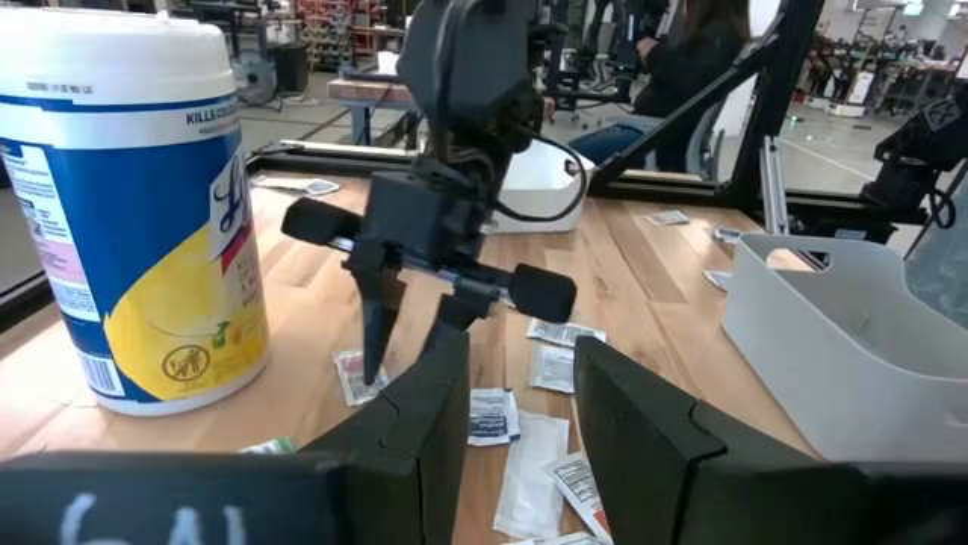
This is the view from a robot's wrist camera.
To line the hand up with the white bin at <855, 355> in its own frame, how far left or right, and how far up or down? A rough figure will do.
right: 19 centimeters, then down: 8 centimeters

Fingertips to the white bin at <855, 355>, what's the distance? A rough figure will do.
25 centimeters

